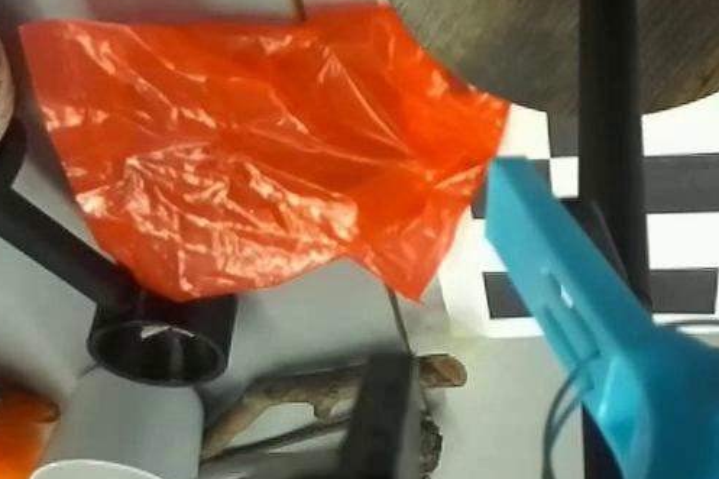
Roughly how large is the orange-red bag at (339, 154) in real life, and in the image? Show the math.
Real span ≈ 18.6 cm
Edge pixels: (64, 167), (496, 147)
Span in the image = √((496 - 64)² + (167 - 147)²) = 432 px
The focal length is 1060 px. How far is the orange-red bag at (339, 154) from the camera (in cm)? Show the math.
Distance from the camera = focal length · real span / span in the image = 1060 · 18.6 / 432 = 45.6 cm
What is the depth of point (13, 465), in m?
0.617
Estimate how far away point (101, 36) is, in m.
0.402
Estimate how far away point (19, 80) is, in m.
0.452
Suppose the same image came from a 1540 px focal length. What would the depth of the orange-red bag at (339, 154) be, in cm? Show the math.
Distance from the camera = focal length · real span / span in the image = 1540 · 18.6 / 432 = 66.3 cm
